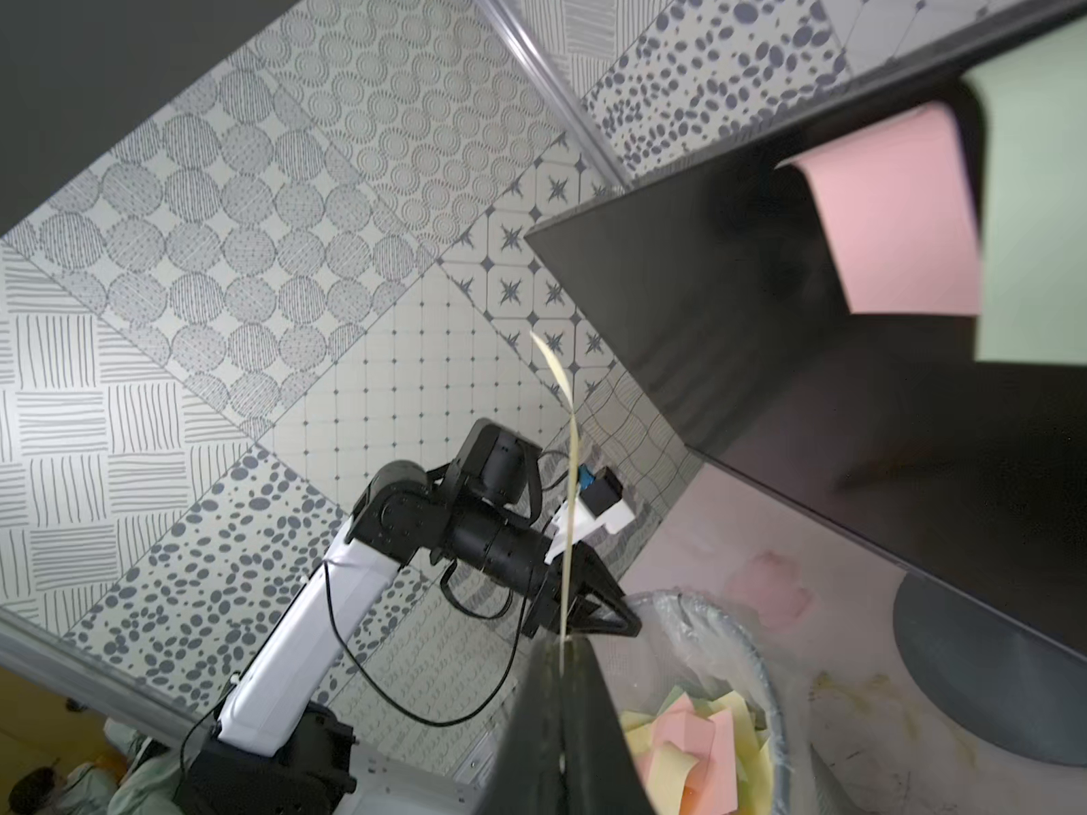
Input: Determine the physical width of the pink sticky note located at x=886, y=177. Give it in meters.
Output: I'd say 0.051 meters.
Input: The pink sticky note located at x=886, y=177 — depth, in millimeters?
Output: 150 millimeters.
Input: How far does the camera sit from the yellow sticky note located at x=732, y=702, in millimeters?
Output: The yellow sticky note located at x=732, y=702 sits about 399 millimeters away.
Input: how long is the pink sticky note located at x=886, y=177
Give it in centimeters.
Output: About 7.2 centimeters, I think.
